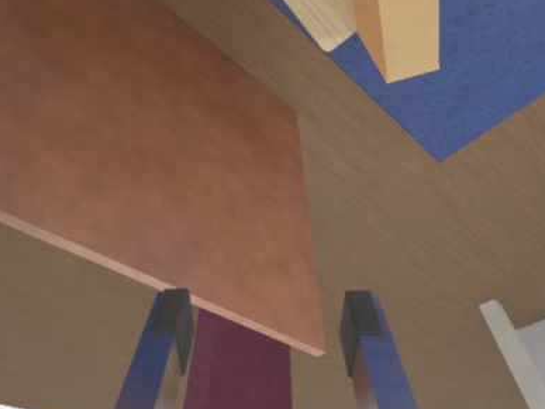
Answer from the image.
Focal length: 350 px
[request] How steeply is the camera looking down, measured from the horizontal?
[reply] 45°.
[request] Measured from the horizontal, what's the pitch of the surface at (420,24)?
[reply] 0°.
